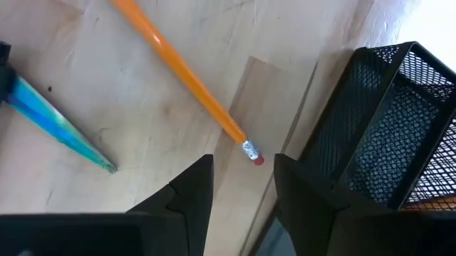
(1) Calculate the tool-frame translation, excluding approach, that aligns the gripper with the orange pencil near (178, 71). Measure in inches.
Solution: Left by 1.5 inches, up by 1.6 inches
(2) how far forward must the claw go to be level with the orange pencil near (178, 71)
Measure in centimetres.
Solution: 3.5 centimetres
